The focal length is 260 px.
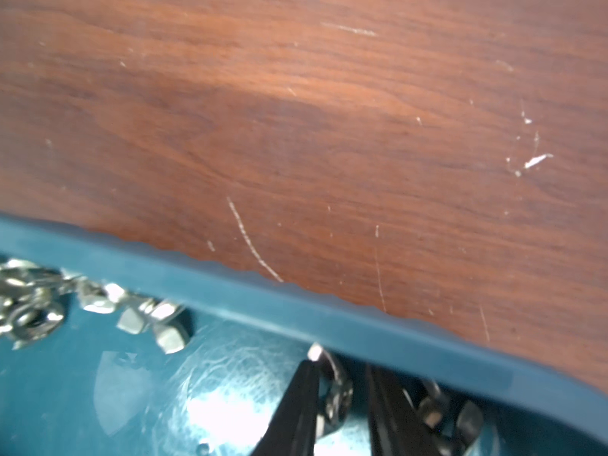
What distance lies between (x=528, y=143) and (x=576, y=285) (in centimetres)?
5.5

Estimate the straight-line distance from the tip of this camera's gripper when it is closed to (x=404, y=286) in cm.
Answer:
4.2

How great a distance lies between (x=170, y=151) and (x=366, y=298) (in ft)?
0.35

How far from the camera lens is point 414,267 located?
0.326ft

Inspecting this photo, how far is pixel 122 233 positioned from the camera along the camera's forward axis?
4.95 inches

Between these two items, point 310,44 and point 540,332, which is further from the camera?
point 310,44

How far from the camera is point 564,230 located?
8.9 centimetres

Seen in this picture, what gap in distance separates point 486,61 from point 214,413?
0.577 feet

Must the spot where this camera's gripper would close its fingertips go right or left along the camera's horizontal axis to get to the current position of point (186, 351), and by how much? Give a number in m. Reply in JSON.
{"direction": "left", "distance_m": 0.059}

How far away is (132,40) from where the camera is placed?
0.13 metres

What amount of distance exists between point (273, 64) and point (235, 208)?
6.3 centimetres

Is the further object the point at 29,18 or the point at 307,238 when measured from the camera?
the point at 29,18

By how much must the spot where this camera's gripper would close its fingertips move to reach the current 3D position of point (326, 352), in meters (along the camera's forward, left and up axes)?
(0.002, 0.002, 0.007)

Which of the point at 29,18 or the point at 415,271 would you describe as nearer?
the point at 415,271

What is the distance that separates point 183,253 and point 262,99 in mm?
73

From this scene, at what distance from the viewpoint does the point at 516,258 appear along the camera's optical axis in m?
0.09

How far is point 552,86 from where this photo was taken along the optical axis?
94 millimetres

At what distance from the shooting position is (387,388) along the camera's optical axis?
0.245 ft

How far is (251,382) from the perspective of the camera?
0.344ft

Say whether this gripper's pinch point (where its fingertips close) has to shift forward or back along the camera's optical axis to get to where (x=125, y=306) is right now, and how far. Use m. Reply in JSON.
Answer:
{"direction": "forward", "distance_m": 0.020}

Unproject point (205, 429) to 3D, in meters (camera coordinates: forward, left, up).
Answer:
(0.108, 0.039, -0.076)

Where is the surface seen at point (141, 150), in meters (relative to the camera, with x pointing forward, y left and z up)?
(0.127, 0.074, 0.033)

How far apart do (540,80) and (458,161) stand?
0.05 m

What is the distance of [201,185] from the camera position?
0.12 meters

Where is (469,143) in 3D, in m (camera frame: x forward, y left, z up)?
(0.099, -0.068, 0.033)
